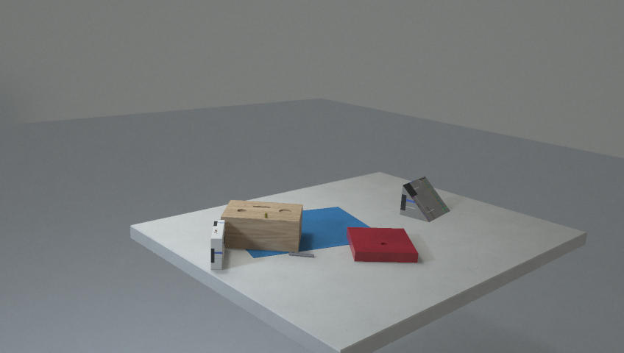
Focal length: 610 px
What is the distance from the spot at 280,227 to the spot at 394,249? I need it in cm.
21.0 cm
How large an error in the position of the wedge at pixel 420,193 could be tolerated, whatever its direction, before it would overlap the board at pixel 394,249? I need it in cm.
12.3 cm
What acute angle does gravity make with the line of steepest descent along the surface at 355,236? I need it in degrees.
90°
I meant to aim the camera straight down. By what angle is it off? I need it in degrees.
75°
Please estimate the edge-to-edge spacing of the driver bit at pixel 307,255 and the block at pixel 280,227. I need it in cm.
1.1 cm
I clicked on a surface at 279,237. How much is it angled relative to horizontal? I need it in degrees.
90°
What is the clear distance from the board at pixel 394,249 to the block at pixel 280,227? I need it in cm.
9.0 cm
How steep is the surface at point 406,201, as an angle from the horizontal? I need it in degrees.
90°
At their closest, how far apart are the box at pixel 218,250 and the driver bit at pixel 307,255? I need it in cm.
11.7 cm
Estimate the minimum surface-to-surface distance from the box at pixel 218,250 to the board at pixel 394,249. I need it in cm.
23.3 cm
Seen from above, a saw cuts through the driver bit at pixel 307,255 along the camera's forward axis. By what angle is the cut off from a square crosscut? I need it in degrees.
6°
